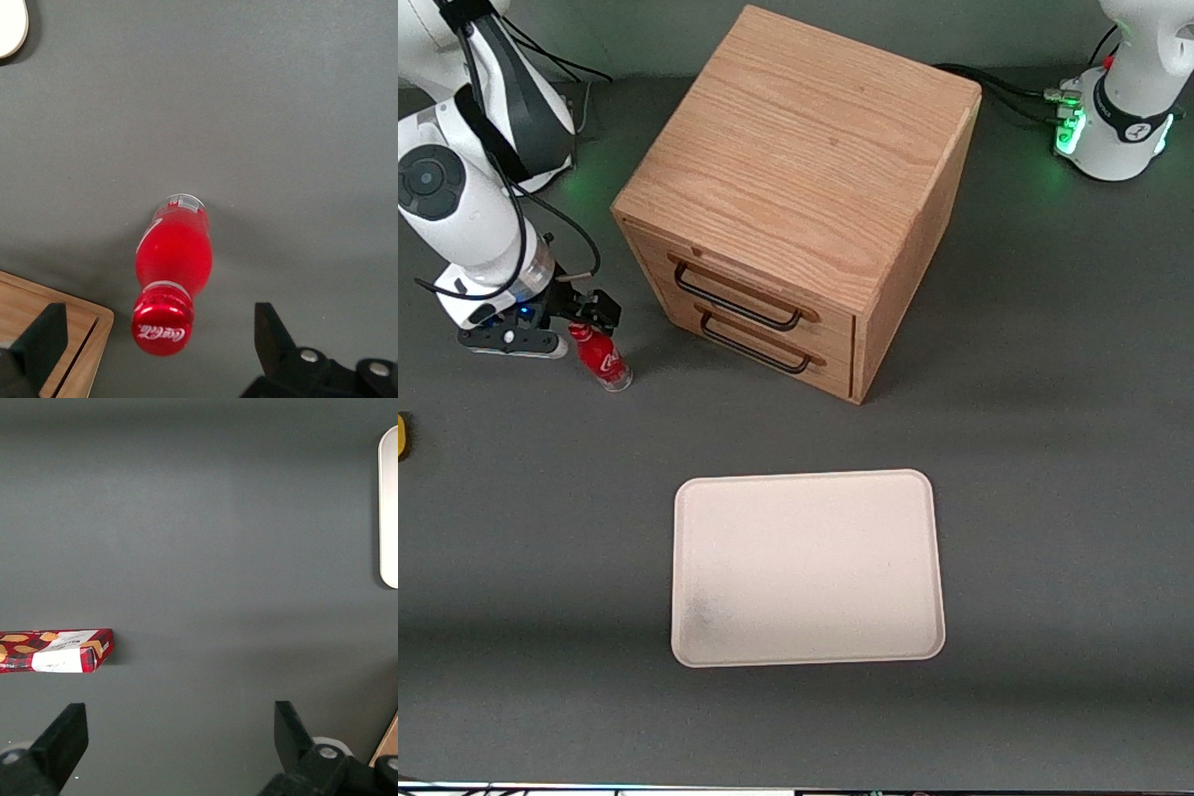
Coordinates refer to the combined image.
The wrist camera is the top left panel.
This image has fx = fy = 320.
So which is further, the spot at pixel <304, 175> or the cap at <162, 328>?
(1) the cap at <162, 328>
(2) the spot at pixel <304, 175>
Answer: 2
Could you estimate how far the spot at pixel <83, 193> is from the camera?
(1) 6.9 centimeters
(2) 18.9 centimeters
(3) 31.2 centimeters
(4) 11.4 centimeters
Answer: 3
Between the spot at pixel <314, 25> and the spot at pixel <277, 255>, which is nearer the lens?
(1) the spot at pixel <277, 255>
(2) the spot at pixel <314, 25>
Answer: 2
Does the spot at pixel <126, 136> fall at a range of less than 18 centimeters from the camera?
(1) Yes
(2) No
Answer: 2
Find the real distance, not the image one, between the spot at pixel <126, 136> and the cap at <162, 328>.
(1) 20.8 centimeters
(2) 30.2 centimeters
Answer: 1
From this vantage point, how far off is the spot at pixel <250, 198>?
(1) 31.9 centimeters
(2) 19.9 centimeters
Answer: 1
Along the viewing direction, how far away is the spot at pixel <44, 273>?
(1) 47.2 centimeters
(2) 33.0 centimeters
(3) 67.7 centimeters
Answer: 2
